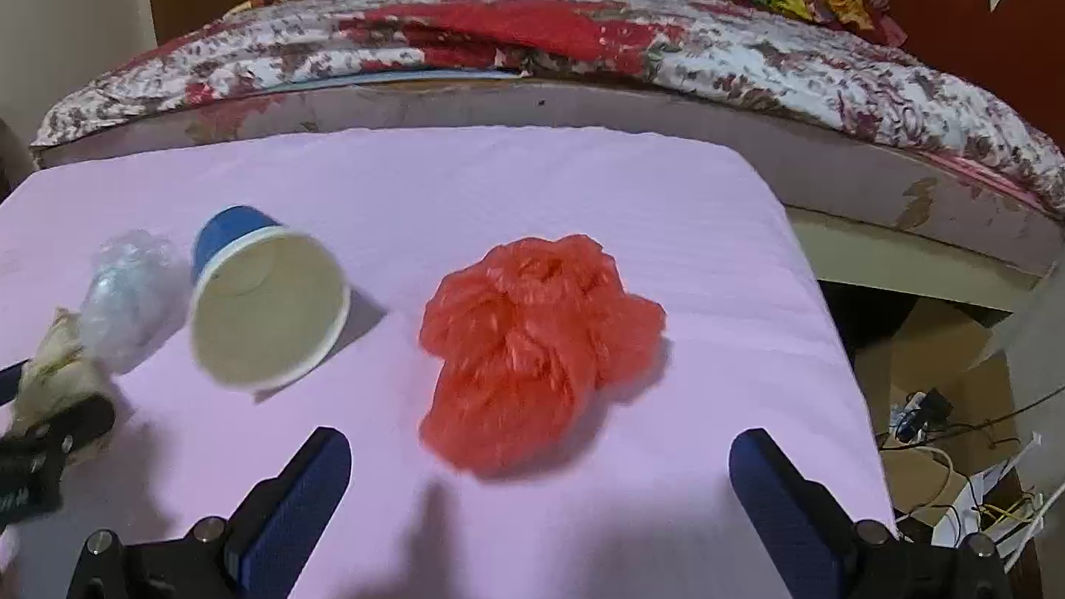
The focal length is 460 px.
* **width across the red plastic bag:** 8.7 centimeters.
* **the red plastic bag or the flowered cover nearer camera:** The red plastic bag.
